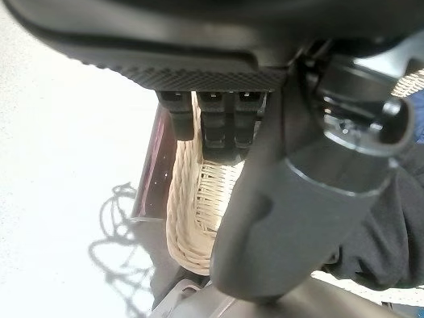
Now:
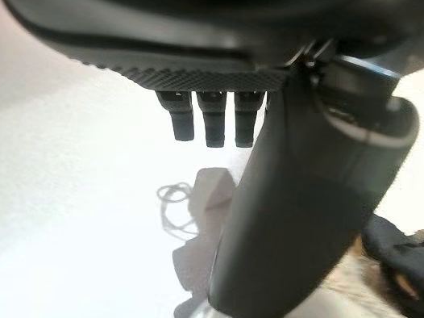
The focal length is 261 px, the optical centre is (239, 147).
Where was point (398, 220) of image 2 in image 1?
hidden
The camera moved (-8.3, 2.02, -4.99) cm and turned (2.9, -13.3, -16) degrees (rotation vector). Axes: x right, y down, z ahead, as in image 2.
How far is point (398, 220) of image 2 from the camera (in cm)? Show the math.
In image 1: hidden, so can't triangulate
Depth by eye ≈ 35.8 cm
